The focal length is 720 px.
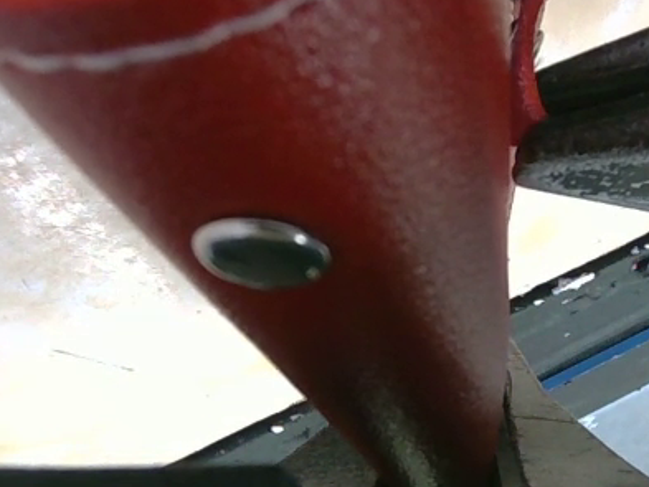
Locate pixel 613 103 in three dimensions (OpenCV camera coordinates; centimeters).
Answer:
(3.4, -1.7, 8.1)

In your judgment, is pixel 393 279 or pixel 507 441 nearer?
pixel 393 279

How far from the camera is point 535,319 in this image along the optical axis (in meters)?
0.212

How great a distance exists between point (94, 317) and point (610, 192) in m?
0.099

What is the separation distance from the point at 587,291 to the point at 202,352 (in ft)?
0.381

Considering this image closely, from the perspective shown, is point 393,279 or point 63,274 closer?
point 393,279

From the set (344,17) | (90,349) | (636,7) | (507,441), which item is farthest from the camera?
(90,349)

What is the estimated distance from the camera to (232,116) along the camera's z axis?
38 millimetres

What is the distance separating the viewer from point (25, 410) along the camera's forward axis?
16.0cm

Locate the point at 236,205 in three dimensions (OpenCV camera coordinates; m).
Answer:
(-0.005, -0.002, 0.042)

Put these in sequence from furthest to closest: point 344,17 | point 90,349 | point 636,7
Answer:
point 90,349, point 636,7, point 344,17

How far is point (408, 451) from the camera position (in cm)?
7.0

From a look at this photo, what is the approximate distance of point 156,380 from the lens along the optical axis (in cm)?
16.8

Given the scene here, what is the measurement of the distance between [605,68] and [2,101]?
0.078m

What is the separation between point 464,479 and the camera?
3.19 inches

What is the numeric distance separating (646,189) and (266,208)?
6.1 cm

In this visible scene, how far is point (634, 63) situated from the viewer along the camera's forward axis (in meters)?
0.077

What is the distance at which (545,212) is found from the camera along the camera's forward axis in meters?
0.169

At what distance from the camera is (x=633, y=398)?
0.297 meters

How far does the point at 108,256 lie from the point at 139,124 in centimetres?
9.8

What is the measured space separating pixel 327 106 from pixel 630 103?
53 millimetres

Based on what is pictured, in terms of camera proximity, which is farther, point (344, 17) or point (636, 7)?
point (636, 7)

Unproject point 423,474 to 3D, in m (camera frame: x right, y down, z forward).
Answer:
(0.011, 0.025, 0.076)
